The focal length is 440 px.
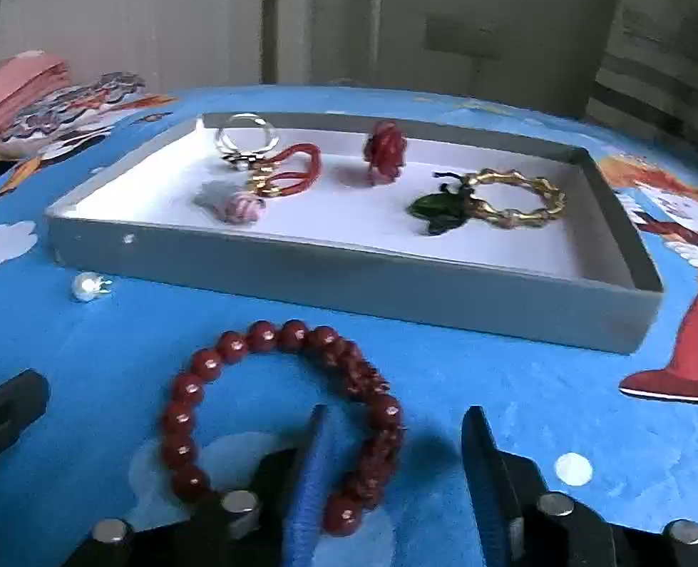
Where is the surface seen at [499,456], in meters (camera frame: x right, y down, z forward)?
(0.031, 0.036, 0.084)

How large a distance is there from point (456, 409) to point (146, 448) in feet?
0.34

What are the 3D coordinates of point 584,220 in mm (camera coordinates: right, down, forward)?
(136, -39, 229)

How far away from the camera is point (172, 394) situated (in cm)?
14.1

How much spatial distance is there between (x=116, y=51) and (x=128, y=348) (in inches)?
49.17

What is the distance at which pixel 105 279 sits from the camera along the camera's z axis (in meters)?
0.20

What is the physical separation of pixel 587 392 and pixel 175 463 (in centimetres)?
14.2

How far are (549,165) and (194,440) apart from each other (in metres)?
0.27

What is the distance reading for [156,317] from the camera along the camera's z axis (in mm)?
177

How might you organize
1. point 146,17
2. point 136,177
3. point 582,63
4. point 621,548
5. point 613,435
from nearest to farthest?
point 621,548 → point 613,435 → point 136,177 → point 582,63 → point 146,17

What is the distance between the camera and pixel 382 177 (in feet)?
0.87

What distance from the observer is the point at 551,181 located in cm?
27.6

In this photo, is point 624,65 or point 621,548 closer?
point 621,548

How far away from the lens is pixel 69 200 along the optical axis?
211 mm

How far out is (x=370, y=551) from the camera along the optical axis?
0.10 m

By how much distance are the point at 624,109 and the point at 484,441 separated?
27.51 inches

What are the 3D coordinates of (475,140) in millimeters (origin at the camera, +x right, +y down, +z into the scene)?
(85, -100, 284)

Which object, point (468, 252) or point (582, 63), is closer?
point (468, 252)

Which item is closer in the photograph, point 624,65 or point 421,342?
point 421,342

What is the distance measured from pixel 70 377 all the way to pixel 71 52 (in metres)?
1.40

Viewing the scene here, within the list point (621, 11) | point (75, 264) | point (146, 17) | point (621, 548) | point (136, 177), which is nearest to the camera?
point (621, 548)

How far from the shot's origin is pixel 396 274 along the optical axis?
0.16 meters

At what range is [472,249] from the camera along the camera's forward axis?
211 mm
